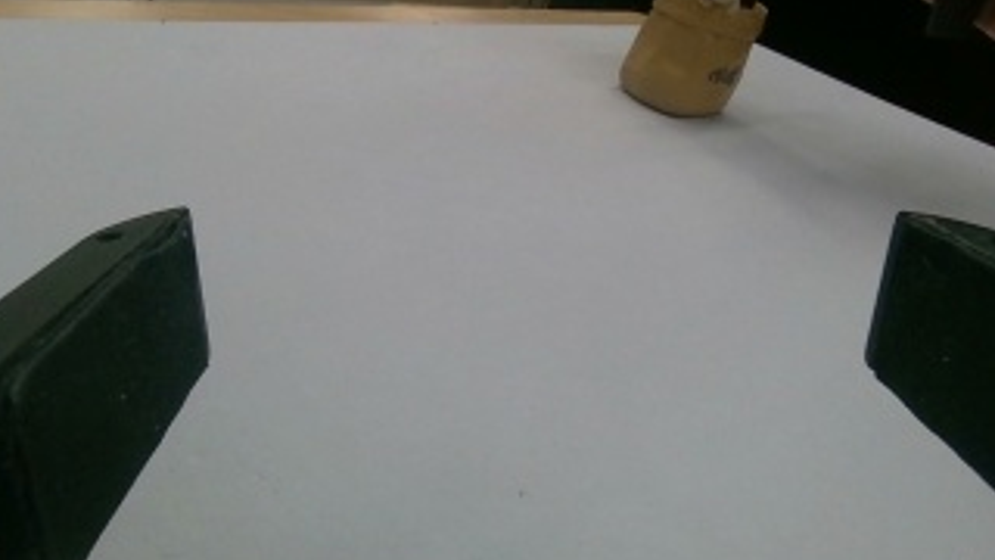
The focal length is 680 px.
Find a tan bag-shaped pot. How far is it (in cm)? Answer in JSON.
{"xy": [682, 63], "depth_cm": 44.3}
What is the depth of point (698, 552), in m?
0.17
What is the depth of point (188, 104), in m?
0.31
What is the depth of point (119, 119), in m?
0.29
